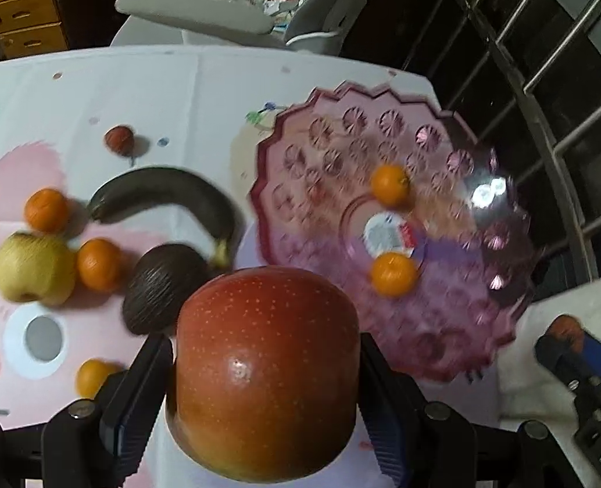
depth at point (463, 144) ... 0.342m.
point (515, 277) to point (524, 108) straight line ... 0.298m.
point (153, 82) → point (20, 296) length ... 0.277m.
